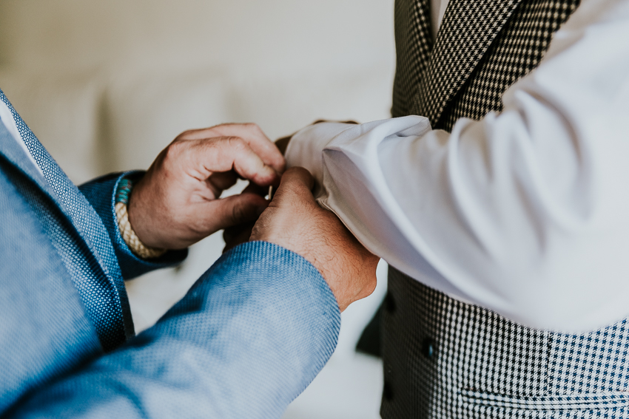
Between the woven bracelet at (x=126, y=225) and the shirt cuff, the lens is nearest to the shirt cuff.
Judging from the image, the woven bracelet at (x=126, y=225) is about 79 mm long.
